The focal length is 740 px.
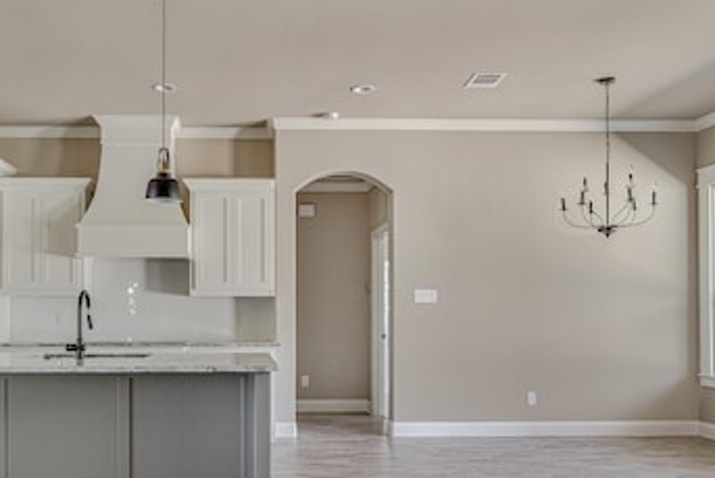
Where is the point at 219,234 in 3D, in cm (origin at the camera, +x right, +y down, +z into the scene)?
(-126, -4, 673)

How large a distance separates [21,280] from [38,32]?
269cm

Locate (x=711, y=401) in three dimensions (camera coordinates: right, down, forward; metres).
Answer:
(3.15, 1.49, 7.13)

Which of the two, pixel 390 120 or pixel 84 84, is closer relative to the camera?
pixel 84 84

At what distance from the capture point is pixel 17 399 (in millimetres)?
3697

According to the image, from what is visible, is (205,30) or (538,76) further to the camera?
(538,76)

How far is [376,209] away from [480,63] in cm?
343

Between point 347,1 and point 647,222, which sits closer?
point 347,1

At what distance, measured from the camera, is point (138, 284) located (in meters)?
6.96

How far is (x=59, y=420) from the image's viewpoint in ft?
12.2

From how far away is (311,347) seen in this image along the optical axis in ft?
28.7

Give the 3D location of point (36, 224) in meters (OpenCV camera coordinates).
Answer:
(-2.91, -0.14, 6.48)

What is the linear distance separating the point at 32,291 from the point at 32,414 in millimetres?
3018

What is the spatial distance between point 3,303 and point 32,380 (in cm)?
320

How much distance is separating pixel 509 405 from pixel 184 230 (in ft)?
11.1

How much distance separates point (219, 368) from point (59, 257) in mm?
3637

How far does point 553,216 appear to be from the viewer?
7.27 metres

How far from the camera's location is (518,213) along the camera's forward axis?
7.22 meters

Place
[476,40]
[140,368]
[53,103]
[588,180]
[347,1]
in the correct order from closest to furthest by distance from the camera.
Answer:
1. [140,368]
2. [347,1]
3. [476,40]
4. [53,103]
5. [588,180]

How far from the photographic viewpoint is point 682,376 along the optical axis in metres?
7.28

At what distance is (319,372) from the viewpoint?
8752 millimetres

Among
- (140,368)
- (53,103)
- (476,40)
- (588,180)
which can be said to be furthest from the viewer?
(588,180)

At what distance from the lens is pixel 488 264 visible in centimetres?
713
